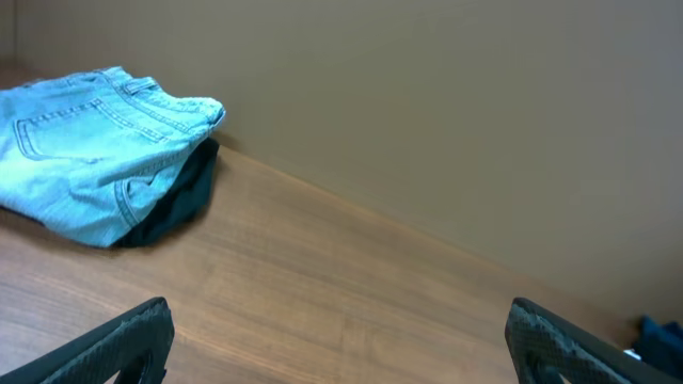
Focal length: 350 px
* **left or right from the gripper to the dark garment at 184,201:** Left.
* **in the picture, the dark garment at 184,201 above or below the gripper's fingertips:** Above.
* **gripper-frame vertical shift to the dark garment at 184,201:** Down 123 mm.
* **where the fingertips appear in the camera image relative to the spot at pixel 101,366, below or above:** Above.
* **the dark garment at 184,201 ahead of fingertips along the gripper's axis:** 304 mm.
